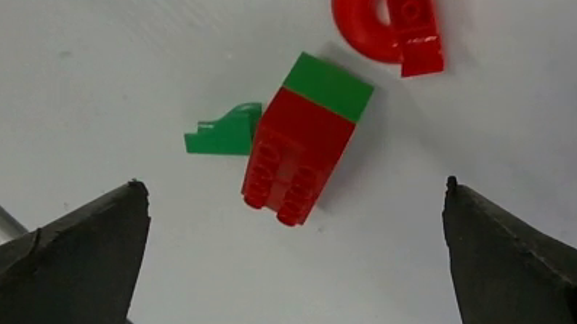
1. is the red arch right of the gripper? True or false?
true
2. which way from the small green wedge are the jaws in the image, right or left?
right
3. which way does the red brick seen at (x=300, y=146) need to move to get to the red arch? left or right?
right
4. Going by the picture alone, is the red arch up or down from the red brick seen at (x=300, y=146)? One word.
up
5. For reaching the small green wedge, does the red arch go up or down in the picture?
down
